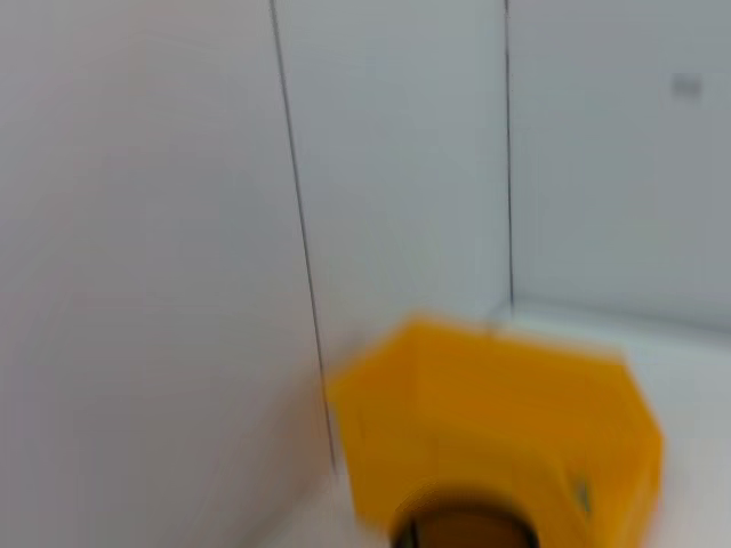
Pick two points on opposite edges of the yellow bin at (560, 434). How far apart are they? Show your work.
True size ~ 25.1 cm
Opposite edges: (340, 426), (661, 441)
Apparent size = sqrt((661 - 340)**2 + (441 - 426)**2) = 321 px
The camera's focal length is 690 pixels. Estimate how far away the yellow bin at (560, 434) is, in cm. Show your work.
Distance = focal length * true size / apparent size = 690 * 25.1 / 321 = 54.0 cm
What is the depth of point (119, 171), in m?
0.418
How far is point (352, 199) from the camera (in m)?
0.619
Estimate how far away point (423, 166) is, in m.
0.717
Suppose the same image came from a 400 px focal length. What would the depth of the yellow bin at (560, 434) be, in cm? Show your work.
Distance = focal length * true size / apparent size = 400 * 25.1 / 321 = 31.3 cm
